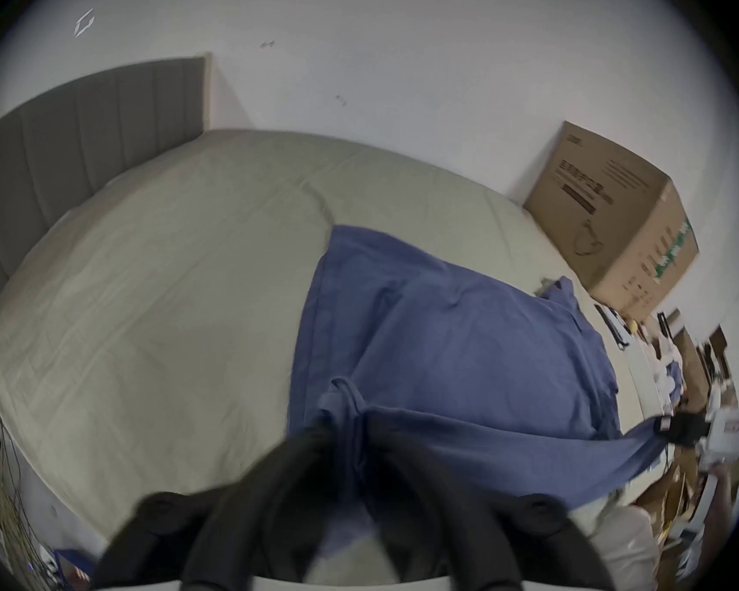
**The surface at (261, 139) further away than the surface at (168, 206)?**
yes

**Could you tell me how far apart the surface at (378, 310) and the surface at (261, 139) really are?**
About 80.8 centimetres.

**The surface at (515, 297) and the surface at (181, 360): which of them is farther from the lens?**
the surface at (515, 297)

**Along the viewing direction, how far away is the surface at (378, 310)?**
About 27.6 centimetres from the camera.

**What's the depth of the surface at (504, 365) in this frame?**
Roughly 26.5 centimetres from the viewpoint.

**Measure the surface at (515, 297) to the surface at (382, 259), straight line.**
My estimate is 23.6 centimetres.

